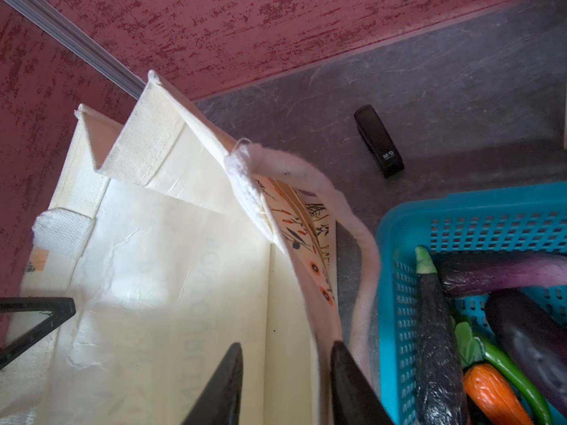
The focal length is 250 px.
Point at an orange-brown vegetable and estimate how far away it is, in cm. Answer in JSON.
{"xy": [488, 389], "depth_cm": 23.1}
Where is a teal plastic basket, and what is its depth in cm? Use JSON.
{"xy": [511, 215], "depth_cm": 21.6}
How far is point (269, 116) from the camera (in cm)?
51.1
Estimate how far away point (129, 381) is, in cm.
22.8
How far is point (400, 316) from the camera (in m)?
0.238
